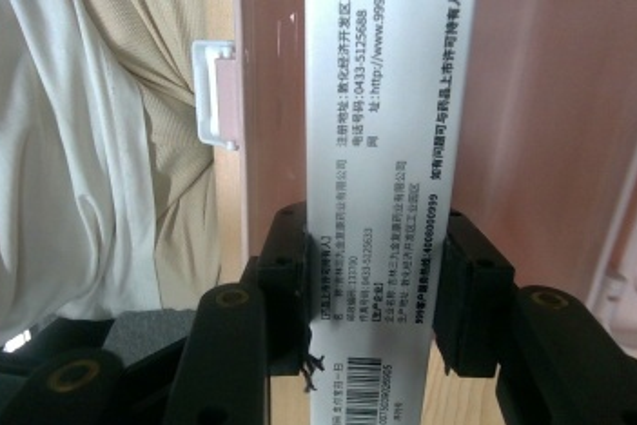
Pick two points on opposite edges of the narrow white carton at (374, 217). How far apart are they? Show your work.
Real span ≈ 3.0 cm
Edges: (309, 217), (447, 217)
Apparent span = 447 − 309 = 138 px
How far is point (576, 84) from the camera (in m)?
0.235
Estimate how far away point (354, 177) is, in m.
0.083
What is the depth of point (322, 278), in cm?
9.1
